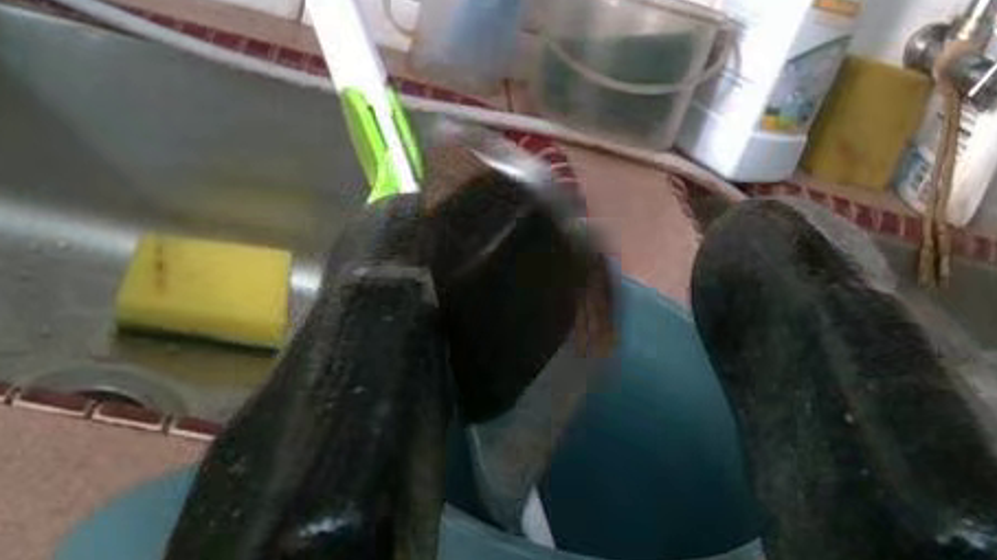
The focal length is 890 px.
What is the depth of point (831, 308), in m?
0.07
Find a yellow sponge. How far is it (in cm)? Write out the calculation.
Position in the image: (216, 290)
Endpoints: (123, 279), (289, 300)
Size in the image = √((289 − 123)² + (300 − 279)²) = 167 px
Actual size ≈ 9.4 cm
Depth = focal length × actual size / size in the image = 890 × 9.4 / 167 = 50.1 cm
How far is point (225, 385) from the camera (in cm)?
48.7
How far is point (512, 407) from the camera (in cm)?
9.2
